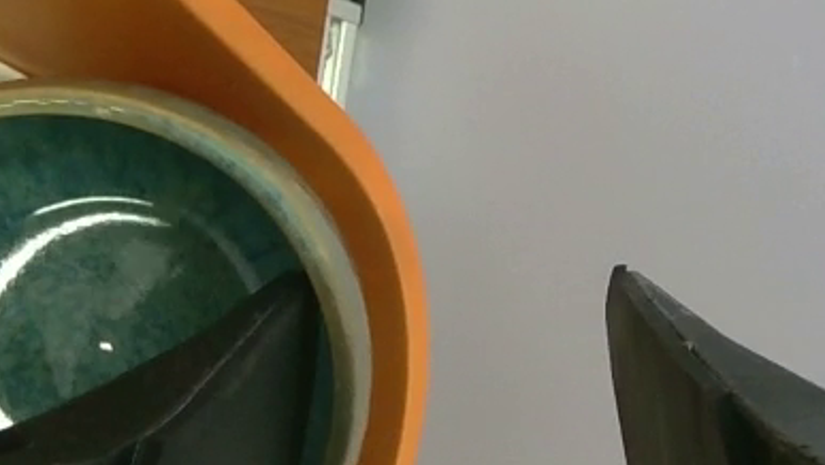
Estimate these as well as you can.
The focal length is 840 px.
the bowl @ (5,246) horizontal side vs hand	Left.
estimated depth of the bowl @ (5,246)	0.144 meters.
